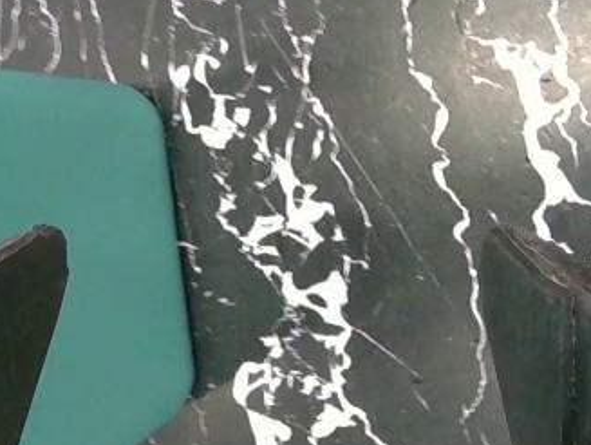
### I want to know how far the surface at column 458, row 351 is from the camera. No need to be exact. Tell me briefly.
Close to 11 in.

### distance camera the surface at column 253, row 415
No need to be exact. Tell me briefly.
12 in.

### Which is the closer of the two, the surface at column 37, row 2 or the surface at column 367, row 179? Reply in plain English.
The surface at column 367, row 179, by the look of it.

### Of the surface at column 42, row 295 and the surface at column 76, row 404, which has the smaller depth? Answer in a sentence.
It's the surface at column 42, row 295.

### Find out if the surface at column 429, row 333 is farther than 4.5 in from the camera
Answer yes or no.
Yes

